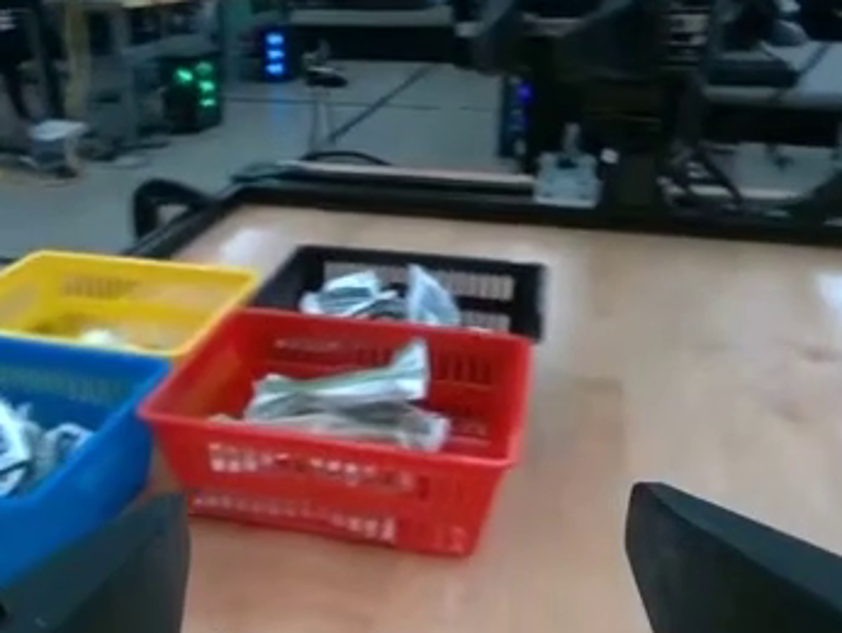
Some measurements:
> Does reaching the black tray at <500, 286> mean moving the hand left or right?
right
> Straight-line distance, gripper fingertips to the yellow tray at <132, 305> in cm? Round it. Just the number.
40
> How deep is the black tray at <500, 286> relative to the fingertips, in the gripper's pointing direction in cm? Round it. Just the number.
37
